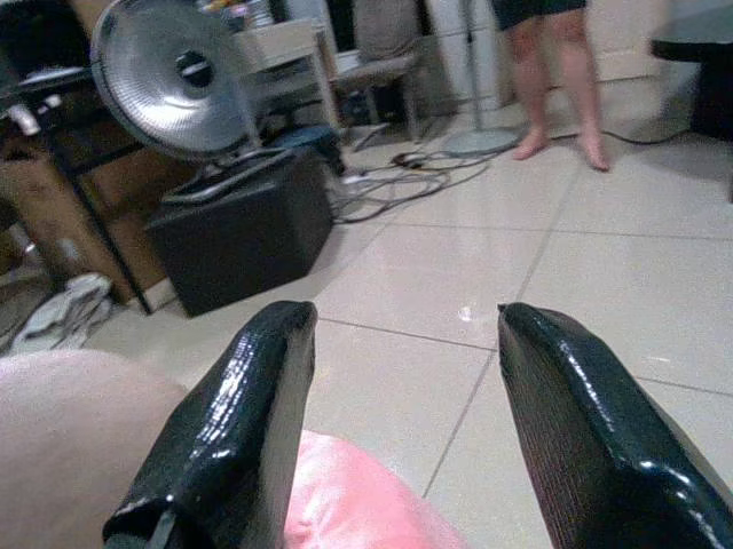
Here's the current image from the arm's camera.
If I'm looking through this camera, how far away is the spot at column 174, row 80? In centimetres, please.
The camera sees the spot at column 174, row 80 at a depth of 115.2 cm.
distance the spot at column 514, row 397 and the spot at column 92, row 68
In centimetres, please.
Straight-line distance, the spot at column 514, row 397 to the spot at column 92, row 68: 127.4 cm.
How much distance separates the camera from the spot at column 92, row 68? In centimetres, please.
In this image, the depth of the spot at column 92, row 68 is roughly 106.0 cm.
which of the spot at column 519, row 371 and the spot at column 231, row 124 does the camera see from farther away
Comparing how far the spot at column 519, row 371 and the spot at column 231, row 124 are from the camera, the farther is the spot at column 231, row 124.
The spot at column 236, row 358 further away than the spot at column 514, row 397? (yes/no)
no
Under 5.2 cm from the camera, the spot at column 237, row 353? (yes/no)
no
